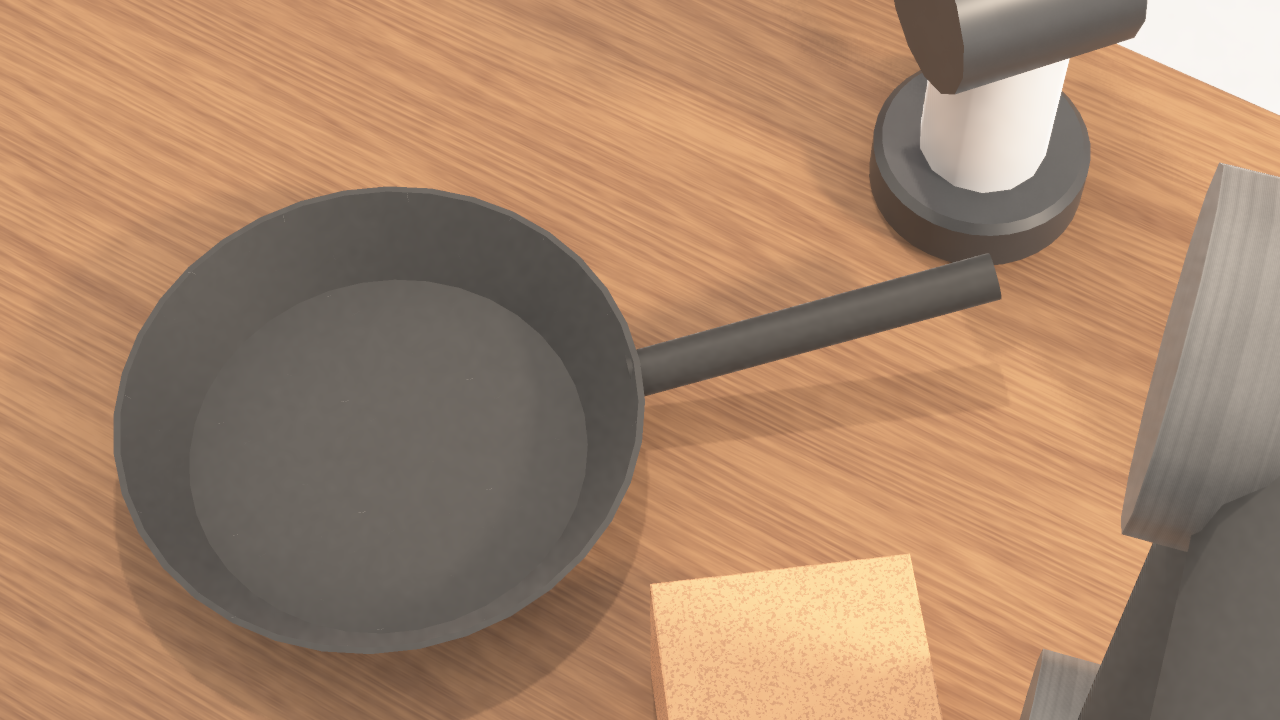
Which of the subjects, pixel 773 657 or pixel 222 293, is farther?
pixel 222 293

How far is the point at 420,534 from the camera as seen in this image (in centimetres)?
107.8

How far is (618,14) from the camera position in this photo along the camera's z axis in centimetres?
123.0

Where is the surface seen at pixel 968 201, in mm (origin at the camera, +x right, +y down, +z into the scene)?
(157, -76, 1129)

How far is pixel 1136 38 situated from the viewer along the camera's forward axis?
6.468ft

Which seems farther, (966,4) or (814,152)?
(814,152)

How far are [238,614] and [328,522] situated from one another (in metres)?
0.078

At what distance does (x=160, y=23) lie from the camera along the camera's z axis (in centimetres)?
123.0

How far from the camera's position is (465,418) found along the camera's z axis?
3.634ft

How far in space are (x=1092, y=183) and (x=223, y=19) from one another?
0.456m

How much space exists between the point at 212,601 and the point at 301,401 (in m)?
0.130

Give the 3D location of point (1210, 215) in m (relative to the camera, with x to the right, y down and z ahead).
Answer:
(0.145, -0.037, 0.597)

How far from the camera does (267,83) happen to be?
1210 millimetres

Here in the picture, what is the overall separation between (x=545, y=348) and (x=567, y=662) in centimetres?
16.0

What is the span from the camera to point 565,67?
1214 mm

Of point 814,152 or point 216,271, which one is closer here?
point 216,271

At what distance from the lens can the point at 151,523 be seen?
1.044 metres
